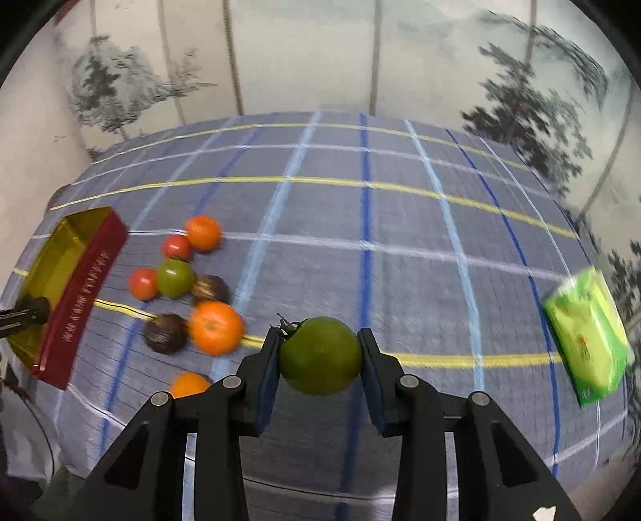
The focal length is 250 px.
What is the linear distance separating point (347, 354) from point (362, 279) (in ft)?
0.411

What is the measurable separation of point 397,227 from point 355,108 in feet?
2.350

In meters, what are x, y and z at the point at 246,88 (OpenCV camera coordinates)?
(-0.263, -0.673, 0.691)

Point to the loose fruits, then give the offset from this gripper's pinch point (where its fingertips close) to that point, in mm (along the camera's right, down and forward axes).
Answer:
[188, 289], offset (-119, -21, 72)

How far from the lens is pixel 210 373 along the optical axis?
0.543 feet

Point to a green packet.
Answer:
[589,336]

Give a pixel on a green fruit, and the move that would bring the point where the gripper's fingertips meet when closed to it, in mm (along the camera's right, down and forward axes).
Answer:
[319,354], offset (-1, -4, -36)

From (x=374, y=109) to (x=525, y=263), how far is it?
75.2cm

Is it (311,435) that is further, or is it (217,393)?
(311,435)

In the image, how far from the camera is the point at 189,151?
40.1cm

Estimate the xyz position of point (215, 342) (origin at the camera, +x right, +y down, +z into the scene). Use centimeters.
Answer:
(-7.1, 4.9, 15.6)

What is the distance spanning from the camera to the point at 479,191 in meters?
0.307

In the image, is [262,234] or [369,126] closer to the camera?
[262,234]

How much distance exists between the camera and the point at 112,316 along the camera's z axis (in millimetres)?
191

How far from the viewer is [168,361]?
16.9 cm

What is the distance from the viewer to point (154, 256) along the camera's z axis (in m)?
0.237

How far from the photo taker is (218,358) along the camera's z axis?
6.82 inches

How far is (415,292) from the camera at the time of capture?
0.206 metres

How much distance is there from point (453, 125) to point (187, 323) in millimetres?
914

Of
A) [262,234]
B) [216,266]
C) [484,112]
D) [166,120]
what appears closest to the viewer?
[216,266]
